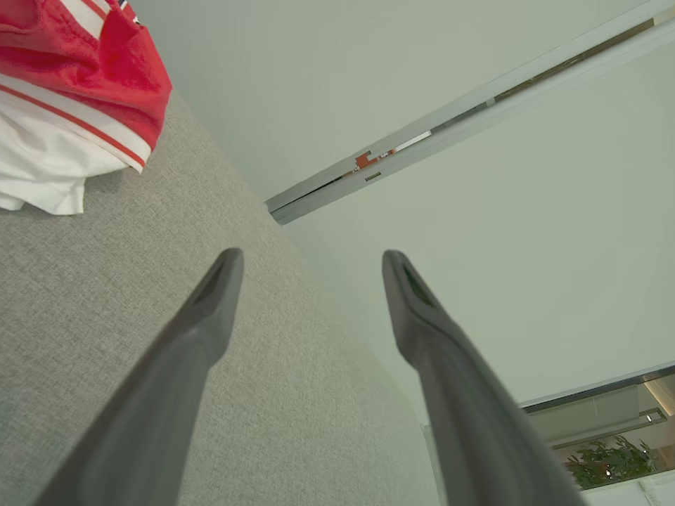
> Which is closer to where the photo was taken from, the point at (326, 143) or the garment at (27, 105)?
The garment at (27, 105).
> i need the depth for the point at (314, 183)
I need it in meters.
0.745 m.
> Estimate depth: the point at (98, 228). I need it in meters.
0.197 m.
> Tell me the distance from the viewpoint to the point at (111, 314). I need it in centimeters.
18.7 cm.
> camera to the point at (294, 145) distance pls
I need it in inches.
27.3 in.
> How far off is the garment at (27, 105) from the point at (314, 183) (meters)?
0.610 m.
